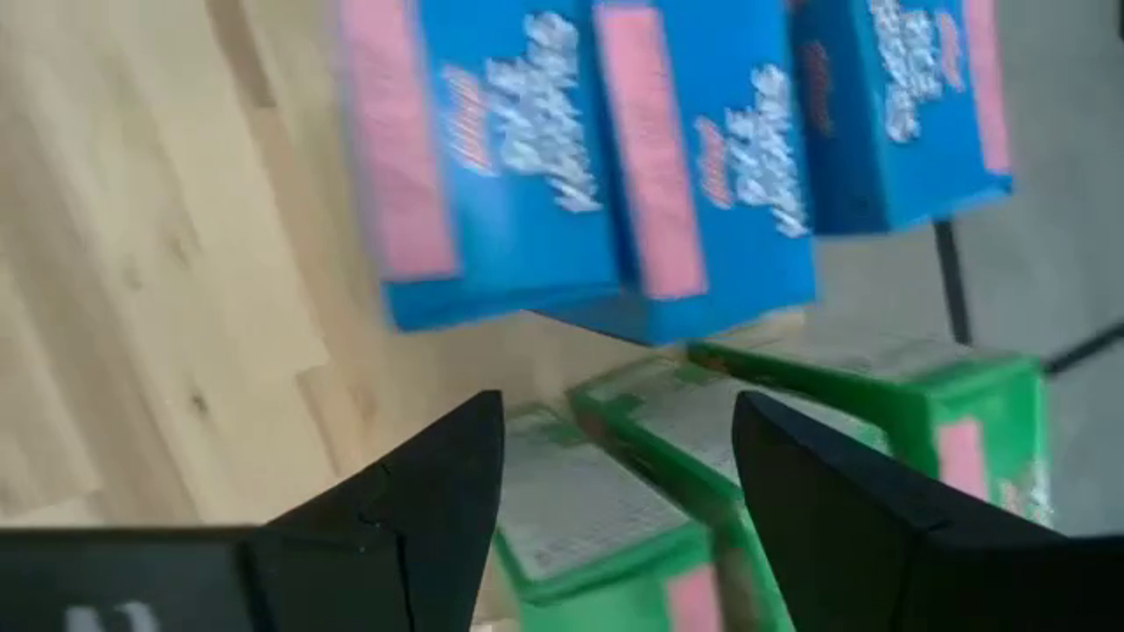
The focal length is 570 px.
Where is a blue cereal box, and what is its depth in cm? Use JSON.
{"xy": [469, 72], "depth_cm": 9.5}
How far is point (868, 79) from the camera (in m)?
0.124
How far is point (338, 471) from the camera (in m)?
0.349
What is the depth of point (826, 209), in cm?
14.5
